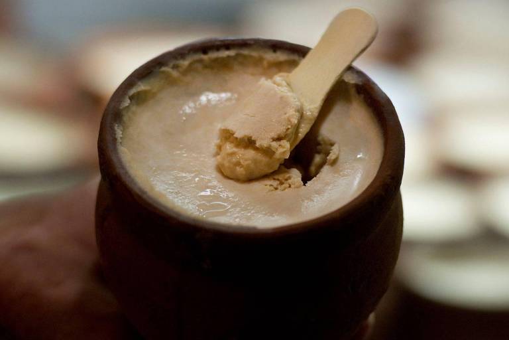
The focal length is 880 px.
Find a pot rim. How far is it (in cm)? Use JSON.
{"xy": [185, 221], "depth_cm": 20.8}
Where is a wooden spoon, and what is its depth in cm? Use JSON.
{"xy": [278, 111], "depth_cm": 23.6}
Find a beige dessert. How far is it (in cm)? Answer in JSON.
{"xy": [211, 107], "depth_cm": 25.4}
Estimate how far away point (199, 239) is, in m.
0.207
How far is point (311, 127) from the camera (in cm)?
24.7
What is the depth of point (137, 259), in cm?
22.2
